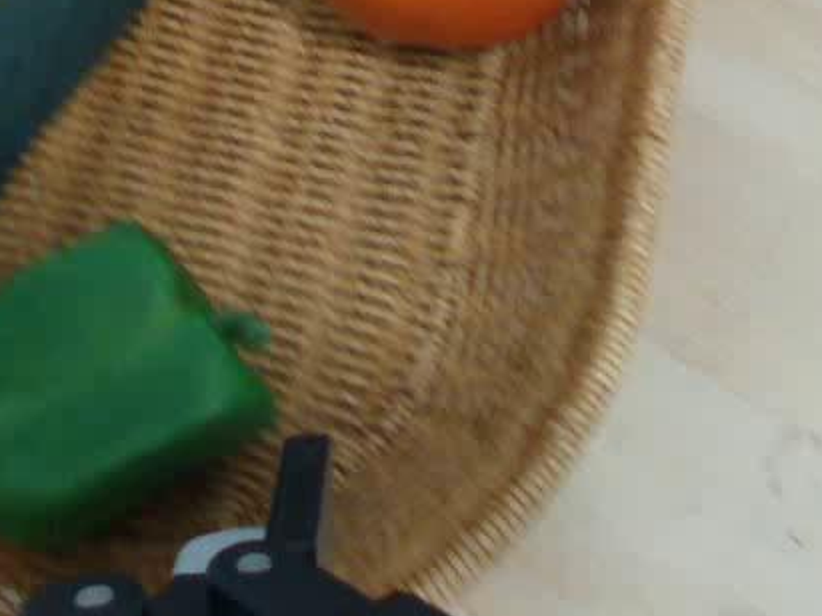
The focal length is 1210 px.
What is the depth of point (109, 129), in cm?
37.1
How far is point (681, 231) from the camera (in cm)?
36.5
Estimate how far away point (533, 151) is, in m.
0.357
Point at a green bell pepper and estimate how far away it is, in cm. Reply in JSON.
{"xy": [87, 383], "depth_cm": 28.7}
